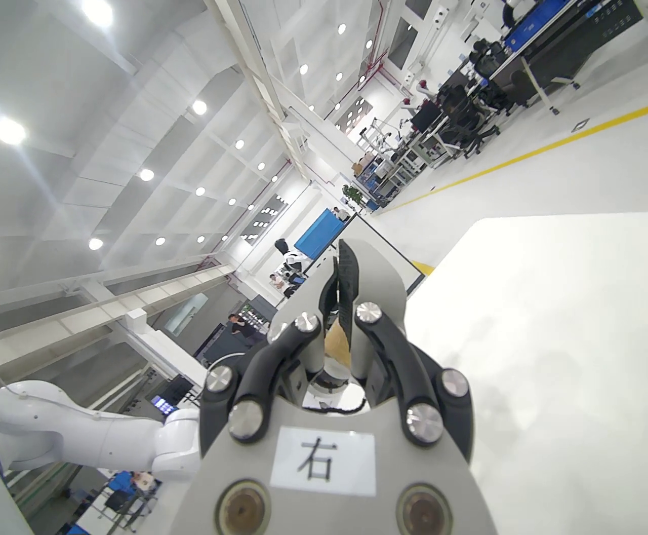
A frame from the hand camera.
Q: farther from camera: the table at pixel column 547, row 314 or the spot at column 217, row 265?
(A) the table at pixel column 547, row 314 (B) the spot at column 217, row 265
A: B
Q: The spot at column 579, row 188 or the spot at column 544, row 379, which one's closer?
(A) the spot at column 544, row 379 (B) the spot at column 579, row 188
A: A
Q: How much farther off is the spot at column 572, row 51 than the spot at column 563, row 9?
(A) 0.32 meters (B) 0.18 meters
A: A
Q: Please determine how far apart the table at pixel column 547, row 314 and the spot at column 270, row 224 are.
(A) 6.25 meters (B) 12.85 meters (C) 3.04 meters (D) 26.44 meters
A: A
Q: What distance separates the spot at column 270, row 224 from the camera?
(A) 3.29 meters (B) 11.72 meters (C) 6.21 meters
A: C
